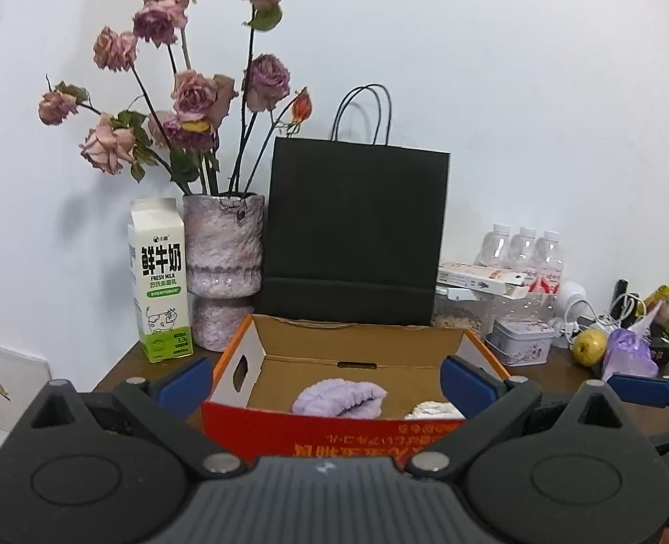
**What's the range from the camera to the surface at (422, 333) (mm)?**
516 millimetres

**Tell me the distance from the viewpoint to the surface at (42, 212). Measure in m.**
0.562 metres

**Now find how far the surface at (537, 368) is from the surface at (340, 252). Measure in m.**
0.395 metres

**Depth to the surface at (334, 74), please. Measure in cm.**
54.6 centimetres

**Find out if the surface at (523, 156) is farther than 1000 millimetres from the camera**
no

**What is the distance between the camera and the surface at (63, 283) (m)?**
0.603 metres

